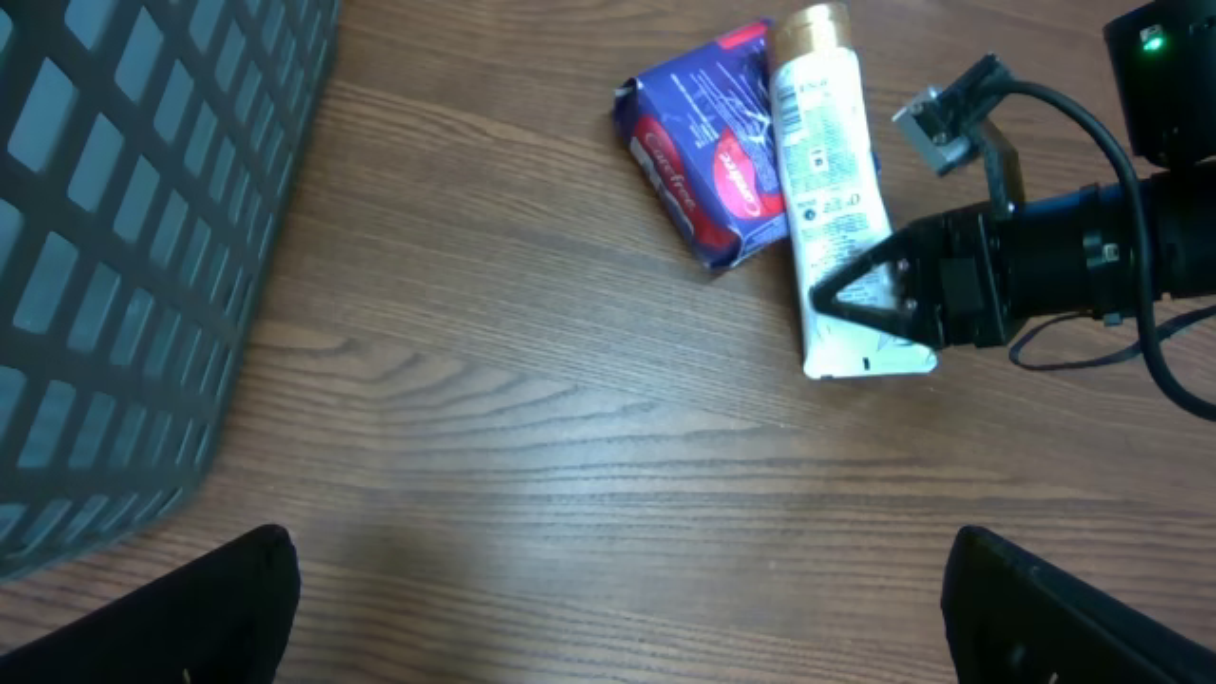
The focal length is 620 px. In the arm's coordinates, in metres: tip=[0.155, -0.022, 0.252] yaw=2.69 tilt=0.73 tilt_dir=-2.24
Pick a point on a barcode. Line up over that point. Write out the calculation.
Barcode: at (787, 97)
Spot straight below the gripper: (517, 516)
Offset right in the image ≈ 0.134 m
Offset up in the image ≈ 0.230 m
Image right, in the arm's axes = (cos(yaw), sin(yaw)) = (cos(2.69), sin(2.69)) = (-0.900, 0.436)
Image up, in the arm's axes = (-sin(yaw), cos(yaw)) = (-0.436, -0.900)
Move = offset right · image right + offset up · image up = 0.134 · (-0.900, 0.436) + 0.230 · (-0.436, -0.900) = (-0.221, -0.149) m
New position = tip + move = (0.155, -0.022) + (-0.221, -0.149) = (-0.066, -0.171) m
Distance to move = √((-0.221)² + (-0.149)²) = 0.267 m
Lined up to begin with (within 0.02 m)? 0.267 ≥ 0.02, so no
